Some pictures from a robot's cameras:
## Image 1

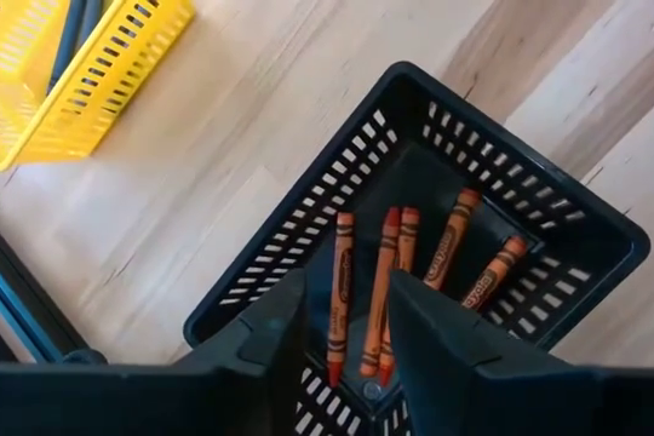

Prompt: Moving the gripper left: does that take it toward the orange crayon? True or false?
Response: false

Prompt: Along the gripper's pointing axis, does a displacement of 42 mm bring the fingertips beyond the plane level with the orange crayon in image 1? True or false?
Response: false

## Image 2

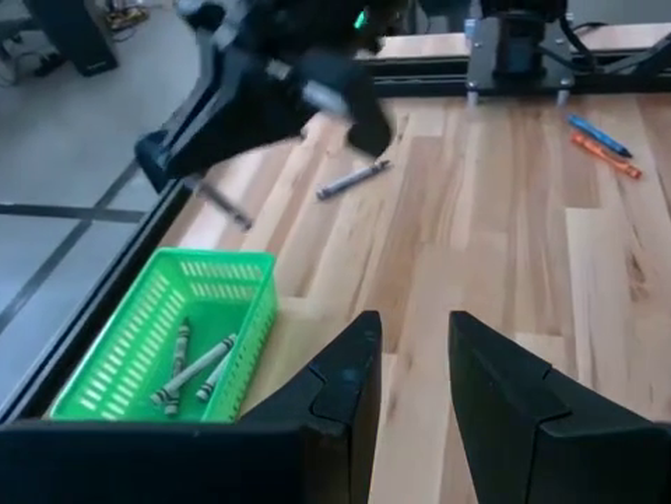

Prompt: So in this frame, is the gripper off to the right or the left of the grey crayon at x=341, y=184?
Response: right

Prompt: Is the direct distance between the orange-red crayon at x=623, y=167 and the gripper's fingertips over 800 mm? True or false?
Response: false

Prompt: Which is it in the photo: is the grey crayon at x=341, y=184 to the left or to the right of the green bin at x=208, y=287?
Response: right

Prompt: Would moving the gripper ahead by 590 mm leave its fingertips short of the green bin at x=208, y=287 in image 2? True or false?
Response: false

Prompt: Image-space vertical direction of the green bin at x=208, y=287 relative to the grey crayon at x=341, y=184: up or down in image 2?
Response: down

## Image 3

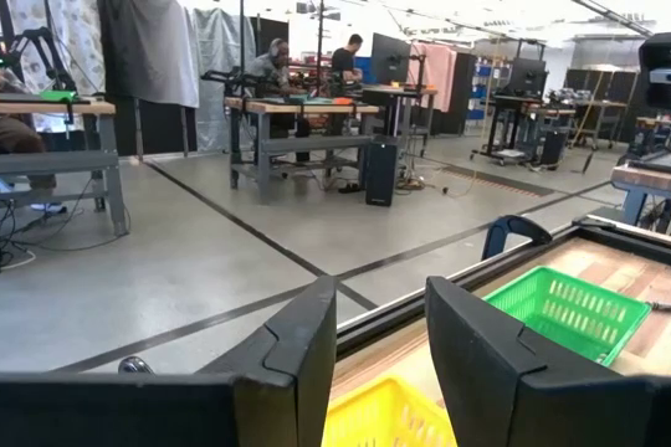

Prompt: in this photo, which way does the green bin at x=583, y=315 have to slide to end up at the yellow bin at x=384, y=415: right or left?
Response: left

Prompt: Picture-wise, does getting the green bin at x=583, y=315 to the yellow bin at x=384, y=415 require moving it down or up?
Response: down

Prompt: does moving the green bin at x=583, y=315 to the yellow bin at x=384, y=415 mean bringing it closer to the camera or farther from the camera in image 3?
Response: closer

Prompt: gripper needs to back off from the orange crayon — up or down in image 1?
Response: up

